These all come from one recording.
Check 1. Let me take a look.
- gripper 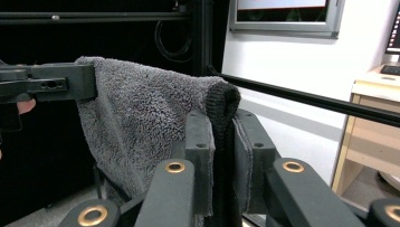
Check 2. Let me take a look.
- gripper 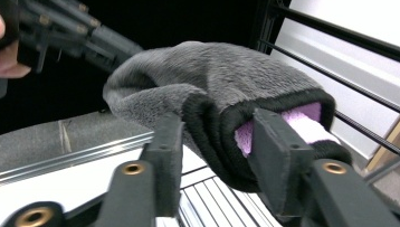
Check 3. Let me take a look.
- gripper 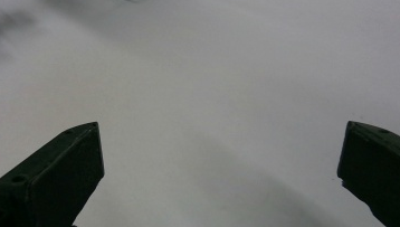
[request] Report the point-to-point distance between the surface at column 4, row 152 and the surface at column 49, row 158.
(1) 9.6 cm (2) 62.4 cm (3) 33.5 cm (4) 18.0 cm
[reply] 4
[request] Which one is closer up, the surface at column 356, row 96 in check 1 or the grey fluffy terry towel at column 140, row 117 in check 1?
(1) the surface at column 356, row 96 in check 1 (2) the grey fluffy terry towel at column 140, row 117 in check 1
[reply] 2
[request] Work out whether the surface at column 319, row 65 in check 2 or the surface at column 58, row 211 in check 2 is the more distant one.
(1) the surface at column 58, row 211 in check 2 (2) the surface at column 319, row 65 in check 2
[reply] 2
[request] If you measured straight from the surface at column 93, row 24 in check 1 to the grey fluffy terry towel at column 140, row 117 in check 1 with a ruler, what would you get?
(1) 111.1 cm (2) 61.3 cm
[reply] 1
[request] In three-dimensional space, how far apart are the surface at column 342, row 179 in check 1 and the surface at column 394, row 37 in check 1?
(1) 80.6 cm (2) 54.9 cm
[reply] 1
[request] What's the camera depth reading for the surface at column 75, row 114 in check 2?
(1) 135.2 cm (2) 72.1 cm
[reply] 1
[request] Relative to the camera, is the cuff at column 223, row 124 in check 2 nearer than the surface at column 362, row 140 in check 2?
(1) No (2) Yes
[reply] 2
